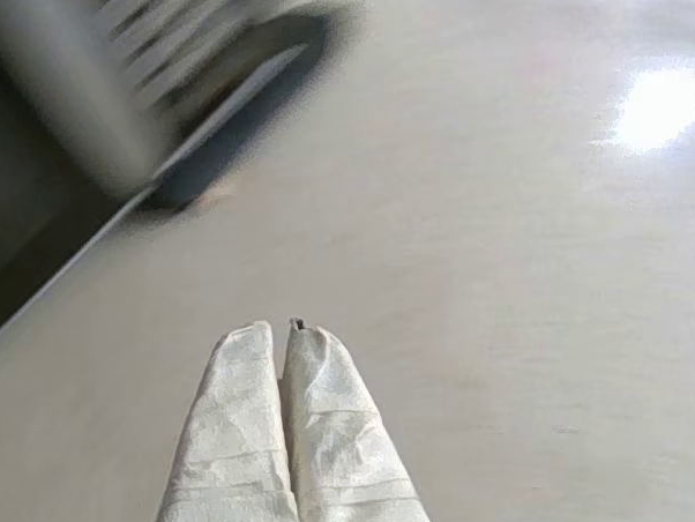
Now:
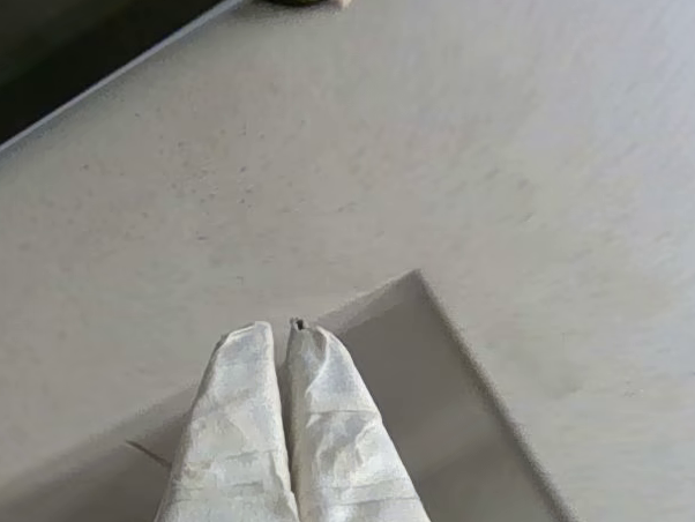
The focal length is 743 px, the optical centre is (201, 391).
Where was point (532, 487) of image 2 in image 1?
out of view
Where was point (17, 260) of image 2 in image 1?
out of view
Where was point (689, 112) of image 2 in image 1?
[632, 288]
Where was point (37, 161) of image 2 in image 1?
out of view
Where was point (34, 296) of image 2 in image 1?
out of view
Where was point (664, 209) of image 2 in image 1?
[635, 399]
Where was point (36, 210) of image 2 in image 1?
out of view
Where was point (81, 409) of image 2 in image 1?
out of view
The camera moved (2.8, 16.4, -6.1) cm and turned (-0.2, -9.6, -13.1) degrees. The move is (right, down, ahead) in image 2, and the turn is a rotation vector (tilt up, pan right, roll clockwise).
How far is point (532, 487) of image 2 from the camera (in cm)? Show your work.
In image 1: out of view, so can't triangulate
Depth ≈ 39.5 cm
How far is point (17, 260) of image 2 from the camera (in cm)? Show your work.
In image 1: out of view, so can't triangulate
Depth ≈ 52.7 cm
